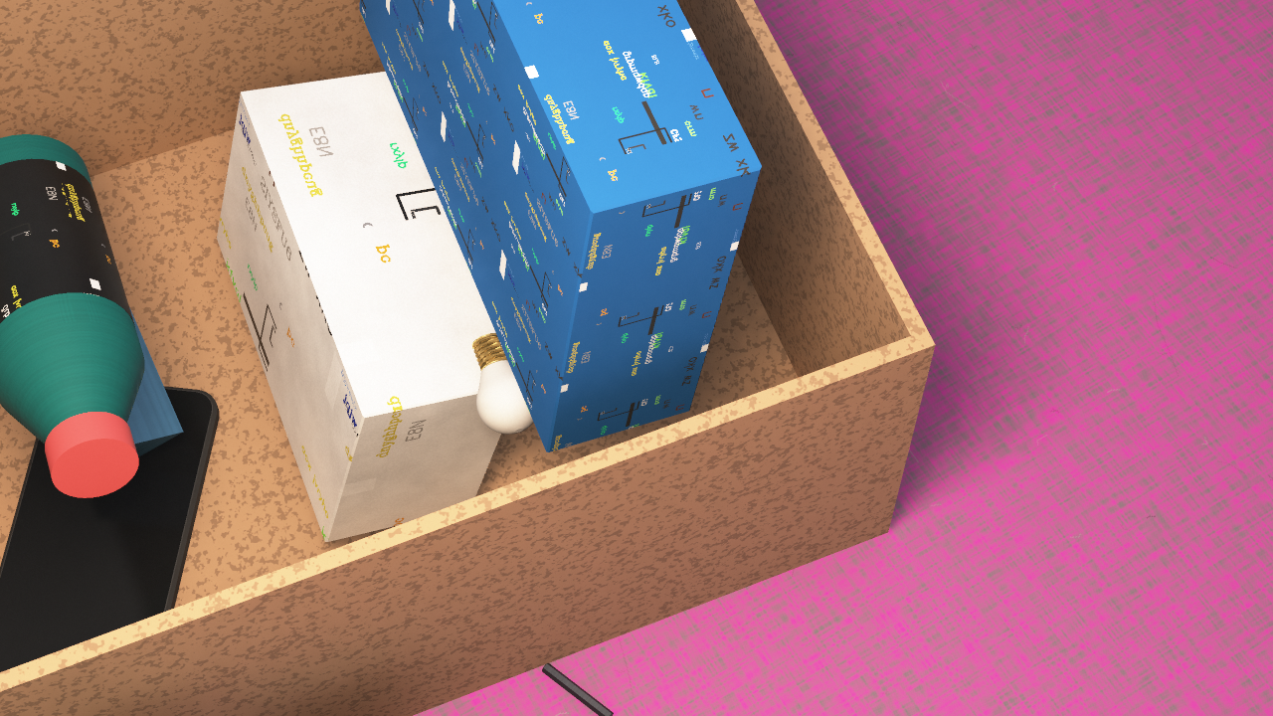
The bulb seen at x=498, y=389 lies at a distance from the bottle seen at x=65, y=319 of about 0.156 metres.
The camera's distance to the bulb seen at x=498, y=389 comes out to 0.763 metres.
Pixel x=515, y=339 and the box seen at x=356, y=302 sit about 0.073 metres from each other.
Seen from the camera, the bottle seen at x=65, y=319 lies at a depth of 0.729 metres.
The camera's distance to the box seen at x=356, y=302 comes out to 0.785 metres.
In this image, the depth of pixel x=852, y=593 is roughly 0.850 metres.
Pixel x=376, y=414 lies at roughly 0.761 metres from the camera.
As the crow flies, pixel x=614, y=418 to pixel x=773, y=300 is 0.162 metres.
